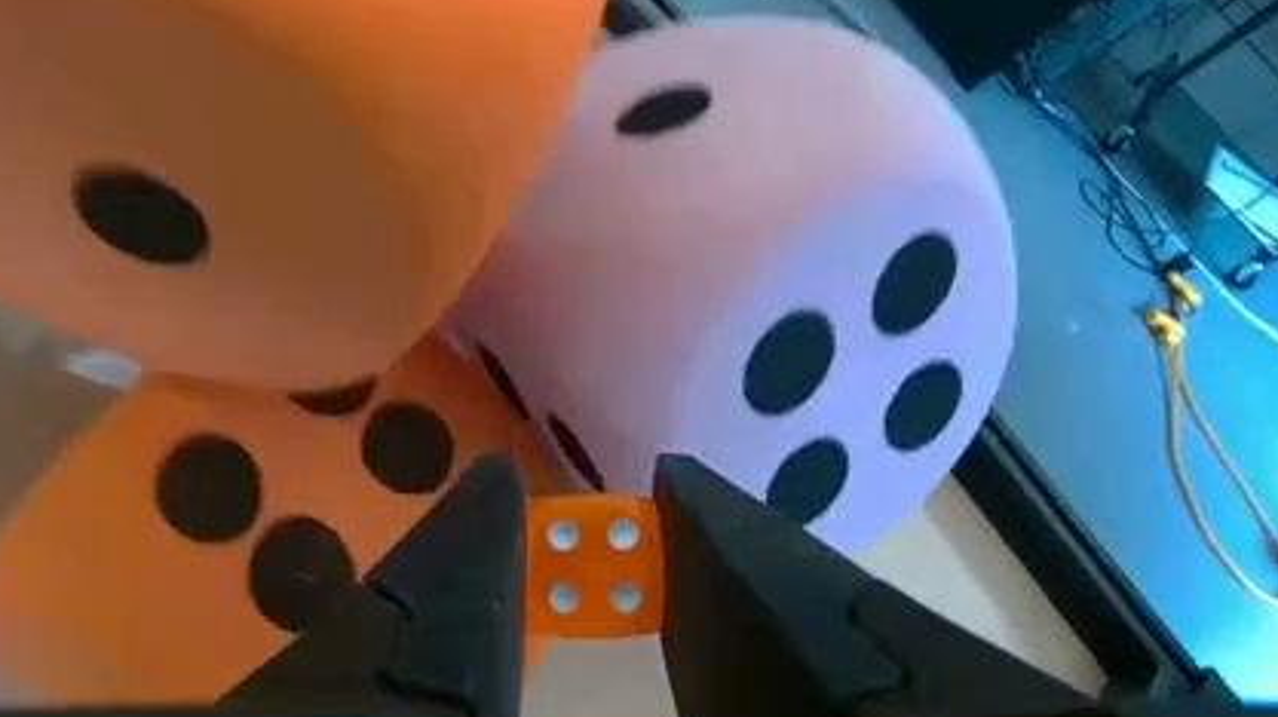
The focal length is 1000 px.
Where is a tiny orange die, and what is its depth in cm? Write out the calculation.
Position in the image: (596, 562)
Opposite edges: (594, 497), (594, 635)
Span in pixels = 635 - 497 = 138 px
Real span ≈ 1.3 cm
Distance from the camera = focal length · real span / span in pixels = 1000 · 1.3 / 138 = 9.4 cm
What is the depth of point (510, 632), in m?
0.08
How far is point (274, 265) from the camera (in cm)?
11.8
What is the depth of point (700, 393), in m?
0.14
